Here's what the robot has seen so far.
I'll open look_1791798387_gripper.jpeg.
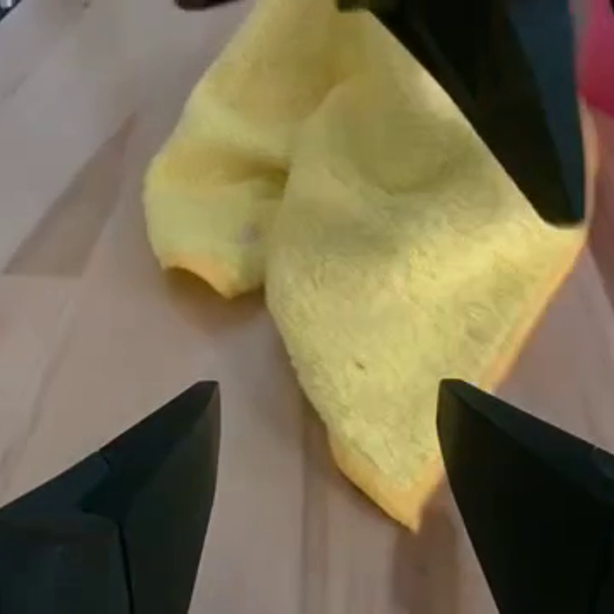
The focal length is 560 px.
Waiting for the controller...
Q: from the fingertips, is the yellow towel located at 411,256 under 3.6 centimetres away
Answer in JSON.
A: {"answer": false}
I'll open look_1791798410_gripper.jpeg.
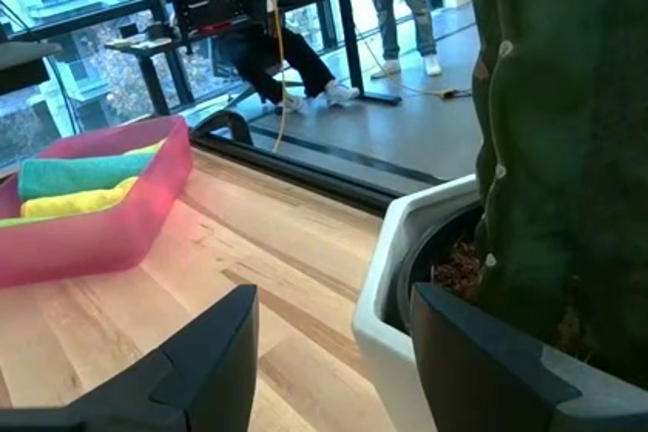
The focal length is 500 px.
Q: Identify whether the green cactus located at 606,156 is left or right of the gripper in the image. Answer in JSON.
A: {"answer": "right"}
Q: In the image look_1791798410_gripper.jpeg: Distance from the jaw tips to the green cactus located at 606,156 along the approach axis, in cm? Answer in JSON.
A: {"answer_cm": 1.5}
